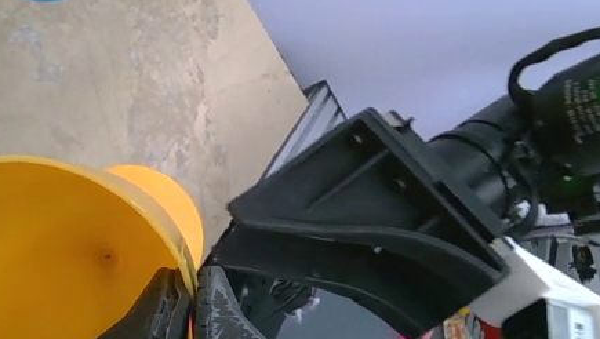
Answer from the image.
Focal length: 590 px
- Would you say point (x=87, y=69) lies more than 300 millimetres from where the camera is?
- yes
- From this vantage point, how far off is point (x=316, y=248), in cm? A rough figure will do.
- about 32 centimetres
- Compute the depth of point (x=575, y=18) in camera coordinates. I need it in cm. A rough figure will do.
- about 78 centimetres
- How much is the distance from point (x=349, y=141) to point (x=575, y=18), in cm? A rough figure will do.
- about 61 centimetres
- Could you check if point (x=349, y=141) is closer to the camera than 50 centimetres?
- yes
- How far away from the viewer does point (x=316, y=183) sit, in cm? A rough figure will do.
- about 28 centimetres
